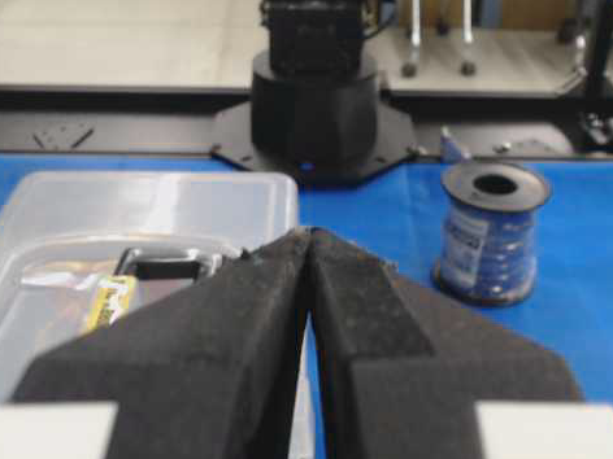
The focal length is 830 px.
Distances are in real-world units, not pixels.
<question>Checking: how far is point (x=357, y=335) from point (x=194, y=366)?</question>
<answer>~2.2 cm</answer>
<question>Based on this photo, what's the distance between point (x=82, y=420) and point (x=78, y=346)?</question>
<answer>I get 1.9 cm.</answer>
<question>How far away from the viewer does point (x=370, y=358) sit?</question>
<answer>Approximately 9.5 cm.</answer>
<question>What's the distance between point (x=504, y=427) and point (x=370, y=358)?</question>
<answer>Close to 2.2 cm.</answer>
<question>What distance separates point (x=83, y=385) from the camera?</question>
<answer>I'd estimate 8.8 cm.</answer>
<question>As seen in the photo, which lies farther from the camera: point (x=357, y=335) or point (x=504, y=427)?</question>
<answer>Point (x=357, y=335) lies farther out.</answer>
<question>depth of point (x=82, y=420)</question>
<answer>7.9 cm from the camera.</answer>
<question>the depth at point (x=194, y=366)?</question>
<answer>Approximately 9.0 cm.</answer>
